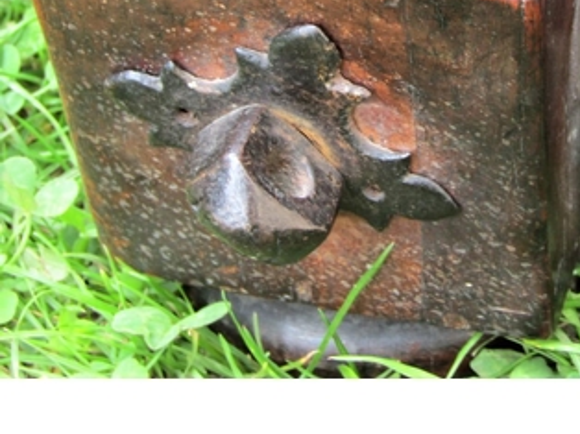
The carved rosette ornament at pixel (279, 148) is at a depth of 33 cm.
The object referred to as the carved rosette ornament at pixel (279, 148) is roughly 5 cm long.
